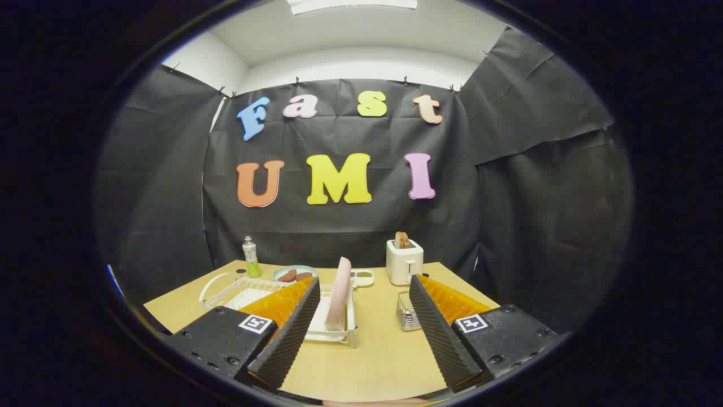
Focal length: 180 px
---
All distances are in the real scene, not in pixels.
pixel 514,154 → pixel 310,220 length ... 108 centimetres
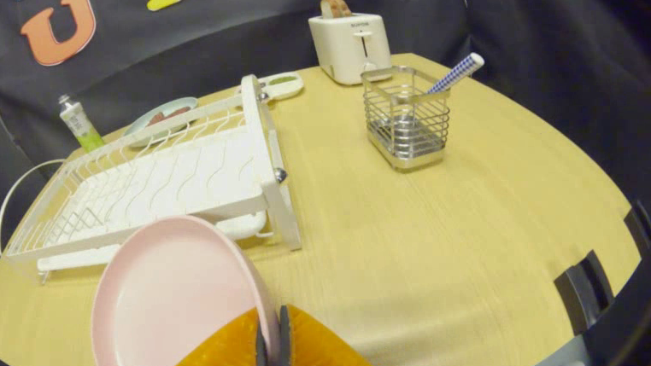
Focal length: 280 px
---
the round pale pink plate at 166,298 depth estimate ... 17 centimetres
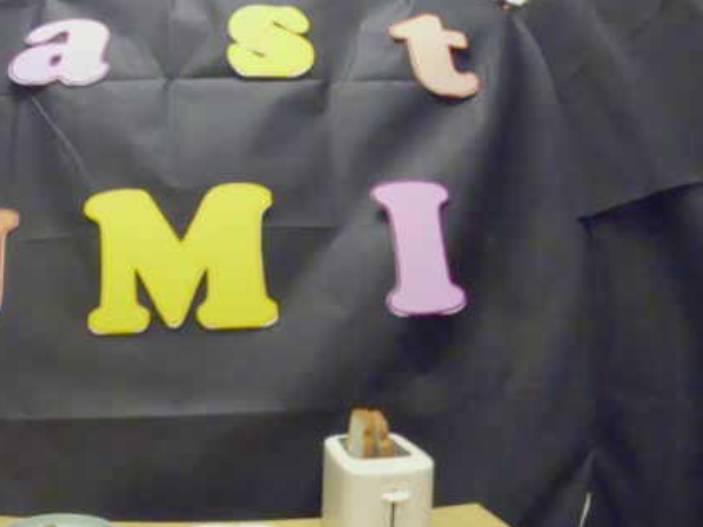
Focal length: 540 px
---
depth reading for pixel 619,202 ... 96 centimetres
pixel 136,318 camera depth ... 87 centimetres
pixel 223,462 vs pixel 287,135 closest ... pixel 223,462
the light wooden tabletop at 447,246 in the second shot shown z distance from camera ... 22 centimetres
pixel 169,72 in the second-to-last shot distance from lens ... 64 centimetres
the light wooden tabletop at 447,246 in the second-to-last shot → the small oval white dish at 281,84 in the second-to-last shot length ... 52 centimetres
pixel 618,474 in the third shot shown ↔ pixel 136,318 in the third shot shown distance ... 98 centimetres
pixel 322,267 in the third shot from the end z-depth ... 90 centimetres
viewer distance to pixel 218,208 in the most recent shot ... 94 centimetres
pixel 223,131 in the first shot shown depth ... 83 centimetres
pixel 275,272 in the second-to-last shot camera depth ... 22 centimetres
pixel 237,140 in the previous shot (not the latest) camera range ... 42 centimetres
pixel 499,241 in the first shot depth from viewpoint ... 77 centimetres
